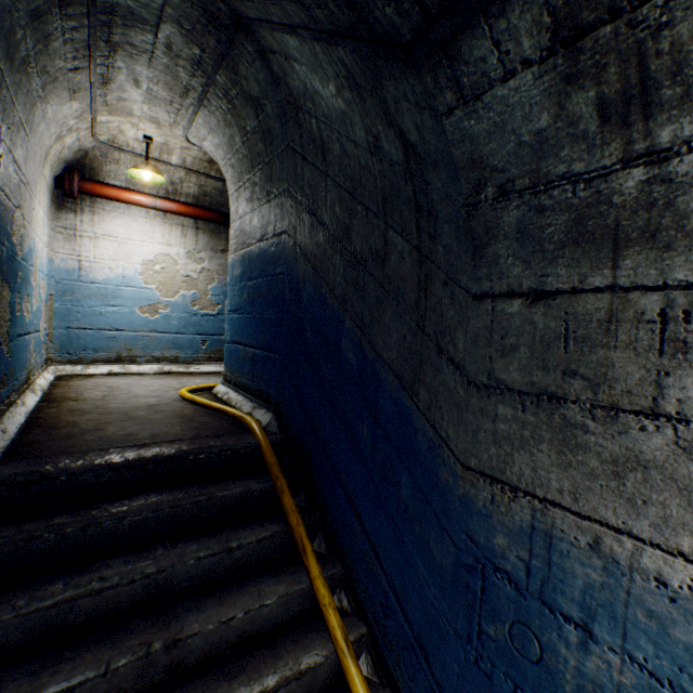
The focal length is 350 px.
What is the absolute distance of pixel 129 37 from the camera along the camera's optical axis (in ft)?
9.03

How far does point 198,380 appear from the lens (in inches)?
192

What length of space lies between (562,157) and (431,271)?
615mm

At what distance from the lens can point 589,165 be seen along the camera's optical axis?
946 mm

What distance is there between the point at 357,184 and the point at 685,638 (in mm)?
2085

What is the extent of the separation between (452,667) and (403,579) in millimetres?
342

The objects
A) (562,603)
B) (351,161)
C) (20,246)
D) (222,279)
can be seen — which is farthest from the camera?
(222,279)

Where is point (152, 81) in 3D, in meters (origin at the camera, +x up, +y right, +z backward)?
(2.51, -1.84, -3.29)

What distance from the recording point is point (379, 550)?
5.78 ft

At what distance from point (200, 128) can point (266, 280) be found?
207 cm

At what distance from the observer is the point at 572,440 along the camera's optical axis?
1.06 m

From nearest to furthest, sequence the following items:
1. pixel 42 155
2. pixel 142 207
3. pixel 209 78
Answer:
1. pixel 209 78
2. pixel 42 155
3. pixel 142 207

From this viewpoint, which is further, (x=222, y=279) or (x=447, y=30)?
(x=222, y=279)

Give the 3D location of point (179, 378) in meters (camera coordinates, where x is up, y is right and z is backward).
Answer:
(-0.46, -2.40, -4.96)

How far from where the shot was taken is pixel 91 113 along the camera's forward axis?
3639 mm

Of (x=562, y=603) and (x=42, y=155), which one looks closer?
(x=562, y=603)

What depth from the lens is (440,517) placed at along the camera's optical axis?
1.46 meters

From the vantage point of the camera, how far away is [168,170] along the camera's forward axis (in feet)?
15.9

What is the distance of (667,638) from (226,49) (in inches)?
154

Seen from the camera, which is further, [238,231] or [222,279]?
[222,279]

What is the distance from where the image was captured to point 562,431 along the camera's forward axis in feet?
3.56

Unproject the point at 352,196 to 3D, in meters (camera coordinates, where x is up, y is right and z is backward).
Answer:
(0.86, 0.03, -1.99)

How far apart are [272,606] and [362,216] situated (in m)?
2.10
